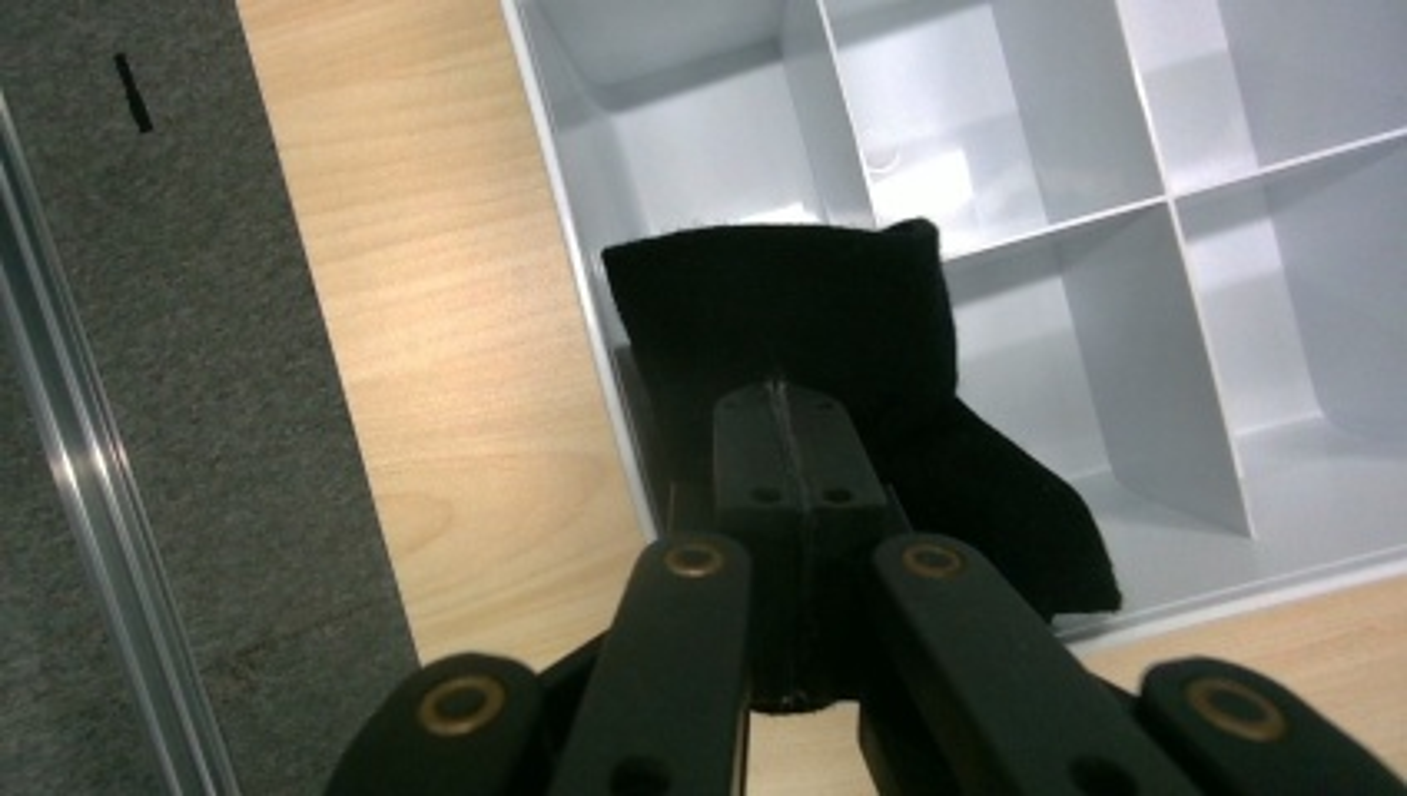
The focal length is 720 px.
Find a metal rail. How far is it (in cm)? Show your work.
Location: (101, 499)
Edge pixels: (50, 467), (119, 444)
Span in pixels = √((119 - 50)² + (467 - 444)²) = 73 px
True span ≈ 9.1 cm
Distance from the camera = focal length × true span / span in pixels = 720 × 9.1 / 73 = 89.8 cm
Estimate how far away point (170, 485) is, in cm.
95.7
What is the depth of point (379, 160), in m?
0.216
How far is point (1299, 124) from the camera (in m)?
0.190
